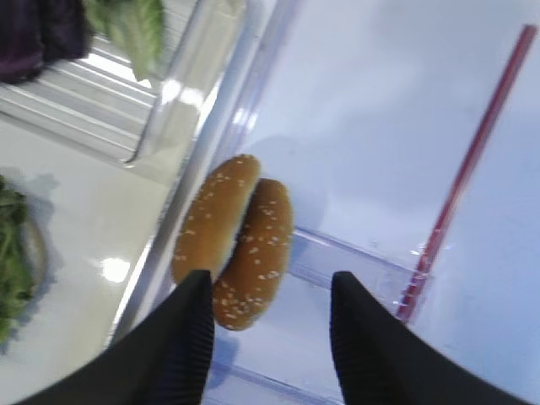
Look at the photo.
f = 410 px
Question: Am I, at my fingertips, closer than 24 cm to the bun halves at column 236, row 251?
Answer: yep

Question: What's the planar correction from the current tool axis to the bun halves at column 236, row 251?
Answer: left by 1.8 cm, down by 3.9 cm

